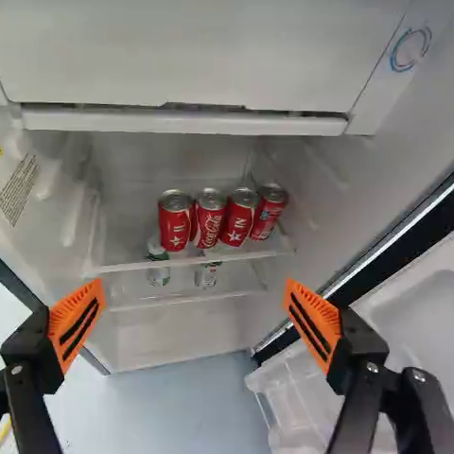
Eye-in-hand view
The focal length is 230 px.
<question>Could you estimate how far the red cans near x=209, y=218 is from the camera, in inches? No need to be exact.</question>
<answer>The depth is 14 inches.</answer>
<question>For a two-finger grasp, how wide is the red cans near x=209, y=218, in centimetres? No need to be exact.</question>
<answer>Around 4 centimetres, I'd say.</answer>
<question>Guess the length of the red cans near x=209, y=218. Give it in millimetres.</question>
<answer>107 millimetres, roughly.</answer>
